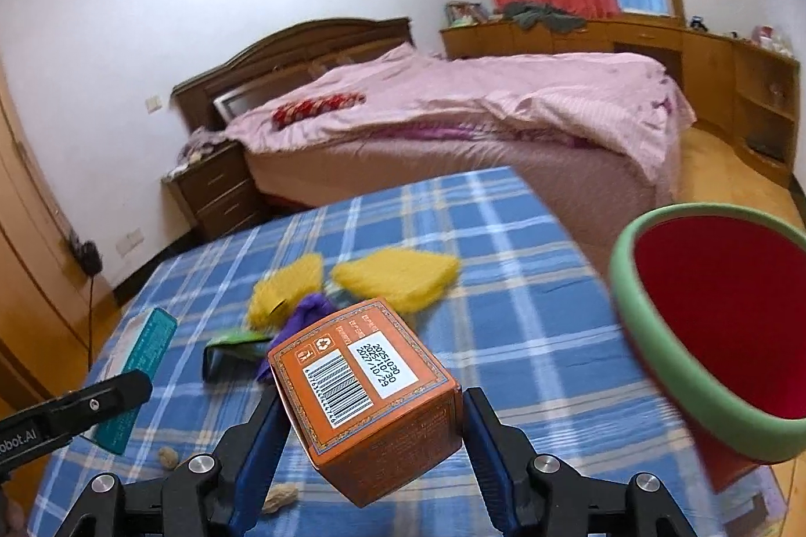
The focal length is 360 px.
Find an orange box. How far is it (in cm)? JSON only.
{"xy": [374, 410], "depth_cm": 9.8}
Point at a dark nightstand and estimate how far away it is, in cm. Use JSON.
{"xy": [216, 193], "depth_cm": 171.0}
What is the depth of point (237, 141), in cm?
167.9
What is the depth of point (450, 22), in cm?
278.5
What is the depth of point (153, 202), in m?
1.762
